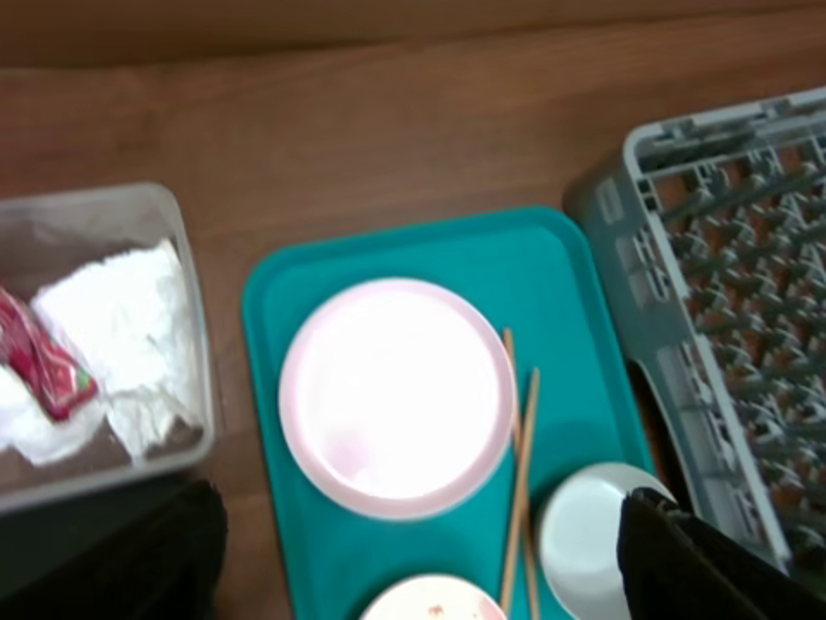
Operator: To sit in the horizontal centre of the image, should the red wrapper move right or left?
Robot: Right
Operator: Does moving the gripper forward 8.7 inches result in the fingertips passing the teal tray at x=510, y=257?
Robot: No
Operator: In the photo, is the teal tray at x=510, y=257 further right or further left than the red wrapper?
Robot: Right
